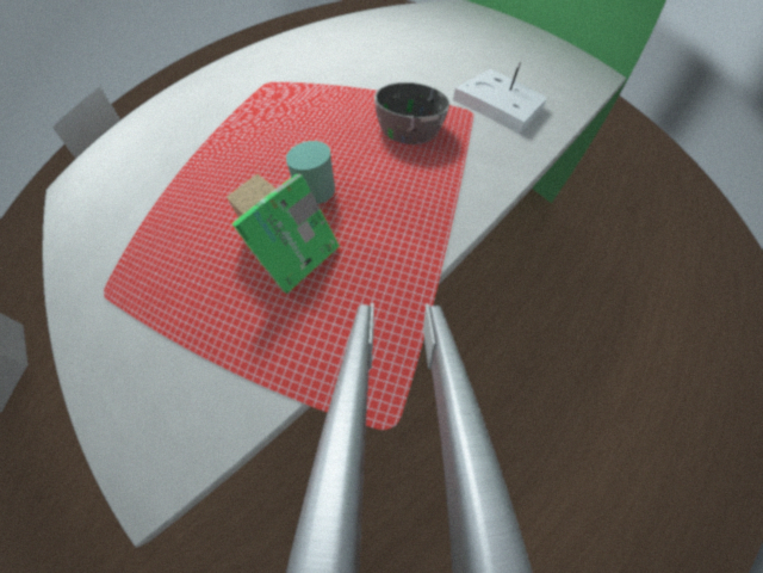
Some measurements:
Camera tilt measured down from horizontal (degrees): 65
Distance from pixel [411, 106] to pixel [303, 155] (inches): 9.2
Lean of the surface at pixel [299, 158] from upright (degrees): 90
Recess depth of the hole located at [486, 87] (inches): 0.2
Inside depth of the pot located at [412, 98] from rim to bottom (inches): 2.0
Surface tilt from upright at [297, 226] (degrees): 27
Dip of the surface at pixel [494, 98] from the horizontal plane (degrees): 4
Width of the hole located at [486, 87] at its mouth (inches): 1.7
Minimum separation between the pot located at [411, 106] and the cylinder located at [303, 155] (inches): 4.2
